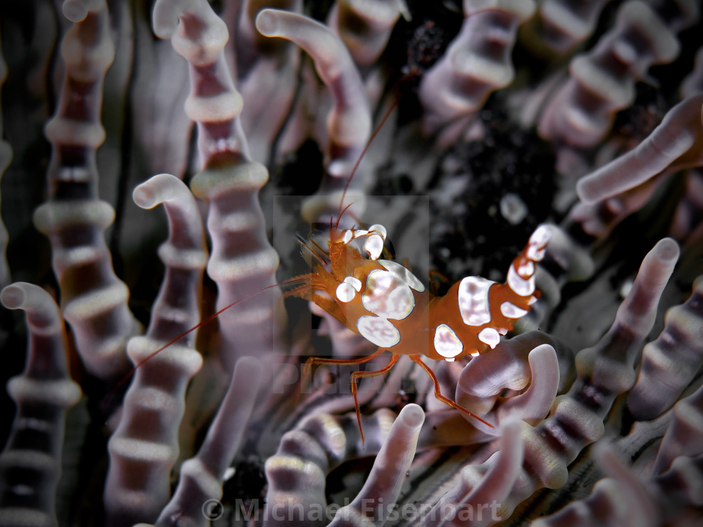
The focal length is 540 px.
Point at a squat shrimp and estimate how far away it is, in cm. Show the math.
Location: (413, 305)
Edges: (289, 294), (527, 311)
Span in the image = √((527 - 289)² + (311 - 294)²) = 239 px
True span ≈ 1.5 cm
Depth = focal length × true span / span in the image = 540 × 1.5 / 239 = 3.4 cm
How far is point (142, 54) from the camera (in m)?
0.035
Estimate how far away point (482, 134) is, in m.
0.037
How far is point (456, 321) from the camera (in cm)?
3.3
